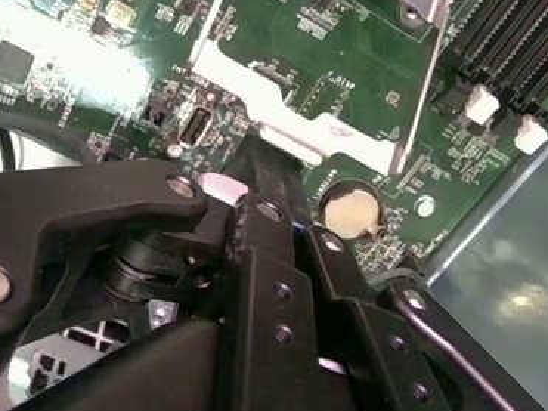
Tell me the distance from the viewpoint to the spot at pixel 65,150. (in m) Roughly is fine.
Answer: 0.18m
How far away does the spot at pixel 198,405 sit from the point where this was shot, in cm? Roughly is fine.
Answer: 7cm
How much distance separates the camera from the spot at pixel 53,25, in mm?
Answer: 172mm
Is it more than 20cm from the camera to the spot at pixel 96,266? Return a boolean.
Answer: False
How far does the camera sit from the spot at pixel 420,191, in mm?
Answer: 215mm
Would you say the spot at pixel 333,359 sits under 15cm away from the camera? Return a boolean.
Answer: True
